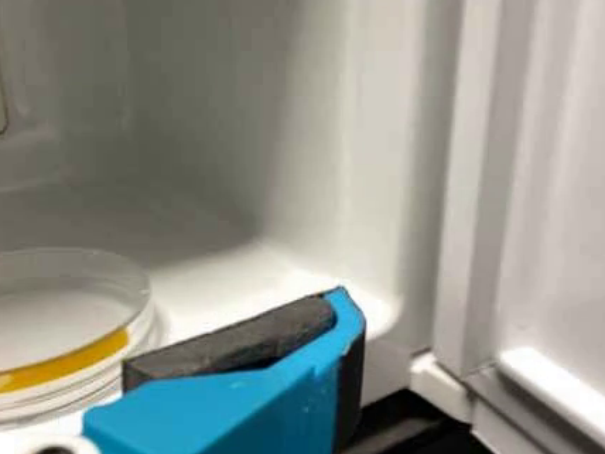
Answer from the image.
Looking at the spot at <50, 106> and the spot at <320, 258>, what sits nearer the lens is the spot at <320, 258>.
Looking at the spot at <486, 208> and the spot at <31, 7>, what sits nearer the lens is the spot at <486, 208>.
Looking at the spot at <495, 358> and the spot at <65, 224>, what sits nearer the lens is the spot at <495, 358>.
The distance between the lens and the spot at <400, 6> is twenty-one centimetres.
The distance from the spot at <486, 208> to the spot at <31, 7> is thirty-one centimetres.
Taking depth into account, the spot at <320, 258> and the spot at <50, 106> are twenty-three centimetres apart.
